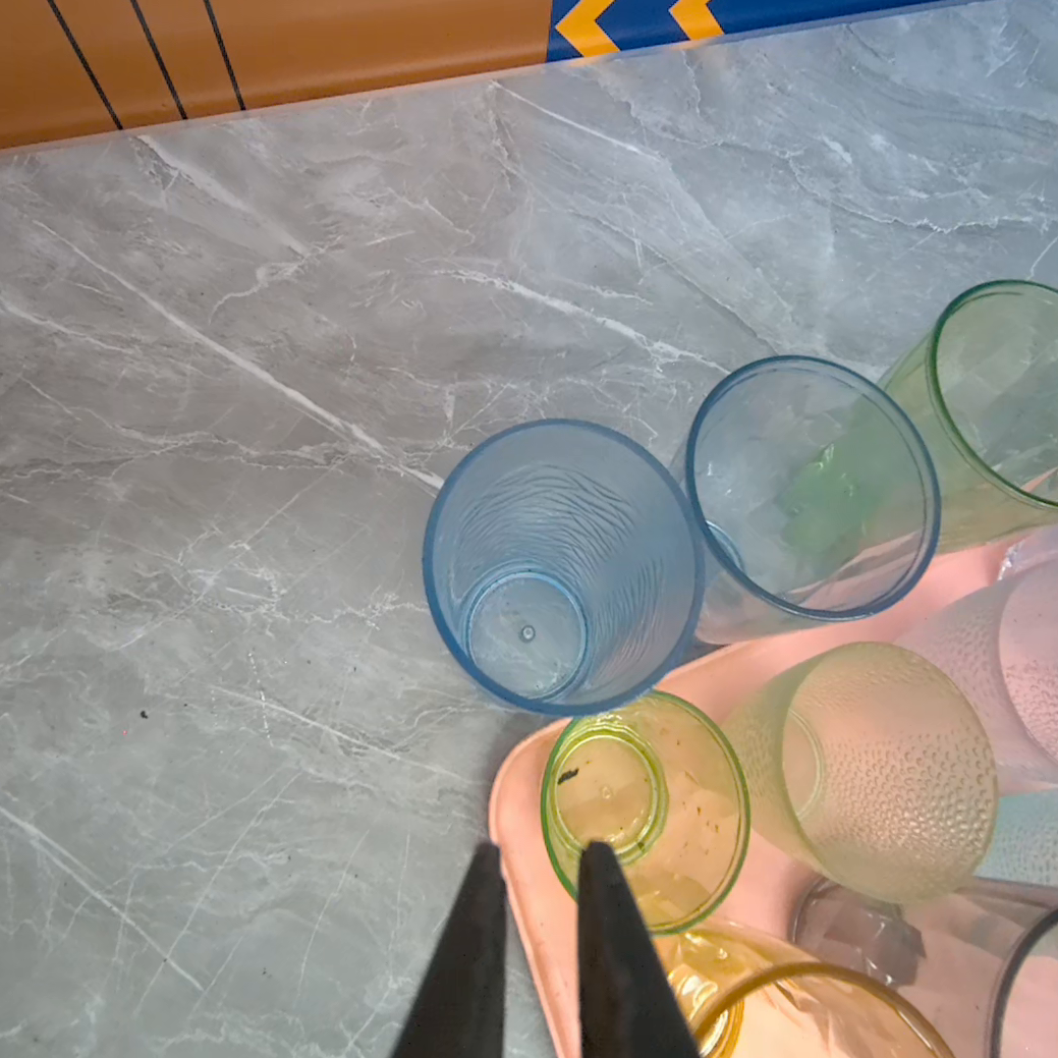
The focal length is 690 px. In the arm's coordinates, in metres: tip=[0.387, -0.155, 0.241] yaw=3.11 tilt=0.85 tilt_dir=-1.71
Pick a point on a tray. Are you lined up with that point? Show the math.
Tray: pixel (728, 672)
Where the gripper would land if lowered vertically: (488, 813)
Error right in the image ≈ 0.113 m
Error up in the image ≈ 0.058 m
Image right, in the arm's axes = (cos(yaw), sin(yaw)) = (cos(3.11), sin(3.11)) = (-1.000, 0.032)
Image up, in the arm's axes = (-sin(yaw), cos(yaw)) = (-0.032, -1.000)
Move = error right · image right + error up · image up = 0.113 · (-1.000, 0.032) + 0.058 · (-0.032, -1.000) = (-0.115, -0.054) m
Target = tip + move = (0.387, -0.155) + (-0.115, -0.054) = (0.272, -0.209) m
Distance to move = √((-0.115)² + (-0.054)²) = 0.127 m
Lined up (within 0.02 m)? 0.127 ≥ 0.02, so no
